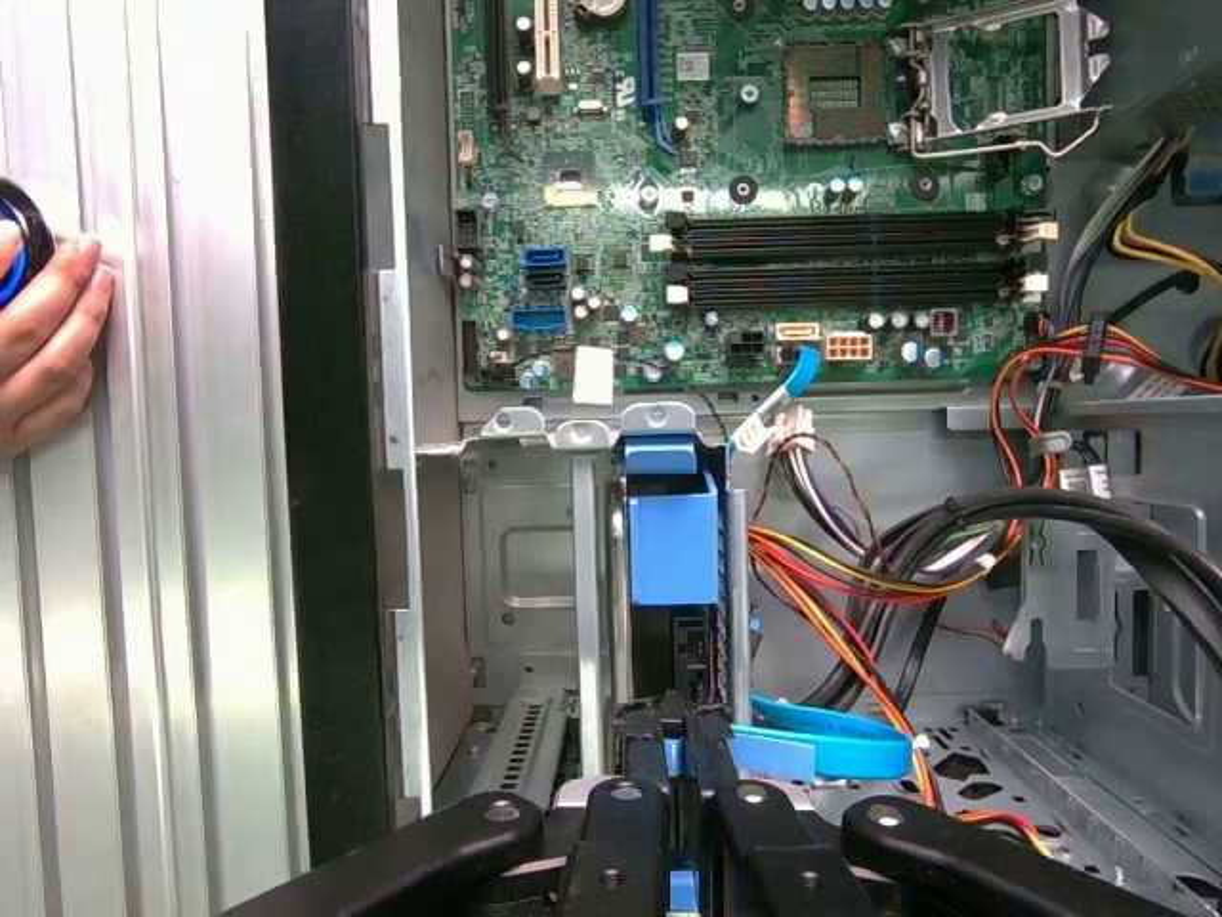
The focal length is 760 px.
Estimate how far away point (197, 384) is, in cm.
33.8
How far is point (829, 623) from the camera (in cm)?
26.6
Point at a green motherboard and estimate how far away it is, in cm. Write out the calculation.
Pixel: (694, 195)
Edge pixels: (455, 195), (1045, 195)
Span in the image = 1045 - 455 = 590 px
Physical span ≈ 24.4 cm
Distance from the camera = focal length · physical span / span in the image = 760 · 24.4 / 590 = 31.4 cm
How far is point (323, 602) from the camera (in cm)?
16.5
